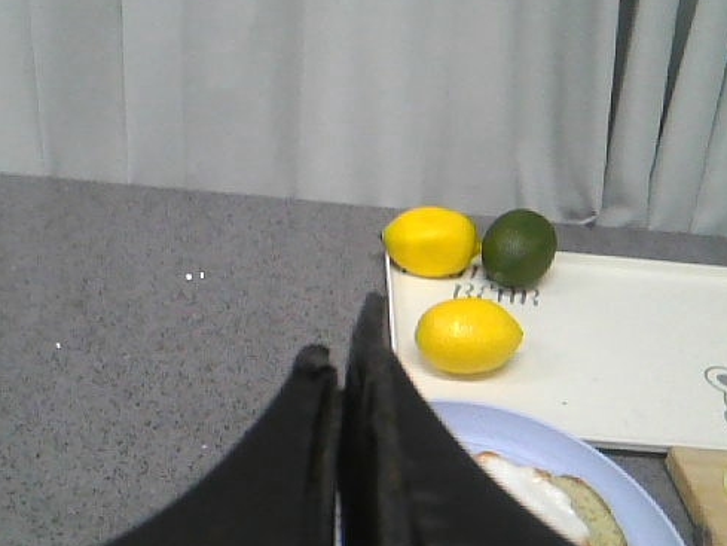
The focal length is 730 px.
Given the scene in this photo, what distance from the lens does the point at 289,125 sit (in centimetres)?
76.9

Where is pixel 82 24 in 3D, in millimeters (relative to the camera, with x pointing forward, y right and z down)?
(703, -275, -243)

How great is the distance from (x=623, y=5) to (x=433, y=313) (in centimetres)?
38.4

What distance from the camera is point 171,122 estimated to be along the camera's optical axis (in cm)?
76.1

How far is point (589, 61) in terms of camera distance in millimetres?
725

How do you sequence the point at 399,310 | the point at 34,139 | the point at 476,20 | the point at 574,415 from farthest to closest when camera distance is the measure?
the point at 34,139, the point at 476,20, the point at 399,310, the point at 574,415

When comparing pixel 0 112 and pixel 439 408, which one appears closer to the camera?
pixel 439 408

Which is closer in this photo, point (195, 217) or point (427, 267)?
point (427, 267)

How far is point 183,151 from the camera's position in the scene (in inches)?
30.74

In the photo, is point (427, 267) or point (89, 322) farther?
point (427, 267)

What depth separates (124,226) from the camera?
2.360 feet

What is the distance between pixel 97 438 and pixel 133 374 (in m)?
0.065

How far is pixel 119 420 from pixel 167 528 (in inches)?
18.05

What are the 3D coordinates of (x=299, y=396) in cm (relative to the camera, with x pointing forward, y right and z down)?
(9.8, -0.9, 1.6)

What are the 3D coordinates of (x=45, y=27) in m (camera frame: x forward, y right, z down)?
(0.704, -0.312, -0.240)

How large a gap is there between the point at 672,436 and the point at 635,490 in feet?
0.352

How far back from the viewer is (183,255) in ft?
2.253

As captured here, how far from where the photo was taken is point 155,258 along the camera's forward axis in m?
0.676

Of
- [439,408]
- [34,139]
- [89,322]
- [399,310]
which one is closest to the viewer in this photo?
[439,408]

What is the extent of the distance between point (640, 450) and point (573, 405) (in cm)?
5.7

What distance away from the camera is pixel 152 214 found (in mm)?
747

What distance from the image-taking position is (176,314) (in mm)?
603

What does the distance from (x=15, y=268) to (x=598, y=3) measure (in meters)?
0.591
